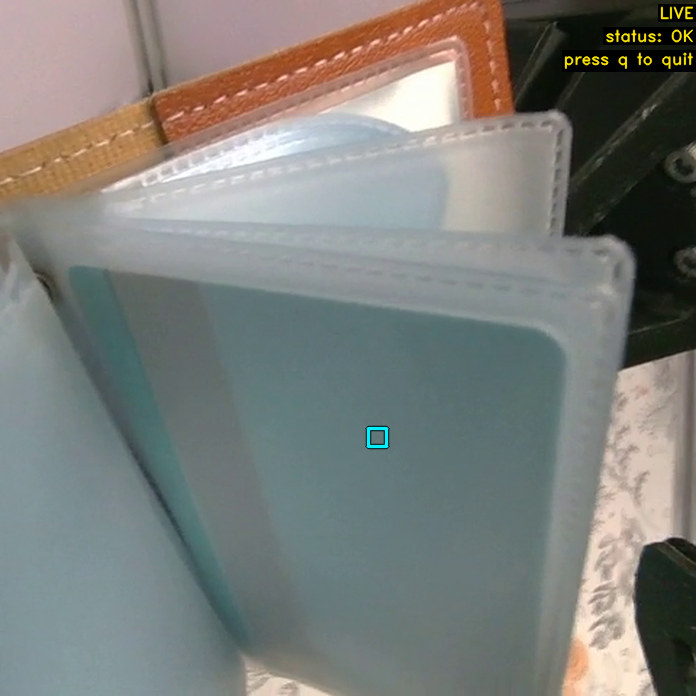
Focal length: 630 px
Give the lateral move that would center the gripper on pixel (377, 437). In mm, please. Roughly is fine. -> right 2
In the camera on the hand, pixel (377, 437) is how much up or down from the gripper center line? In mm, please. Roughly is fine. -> up 33
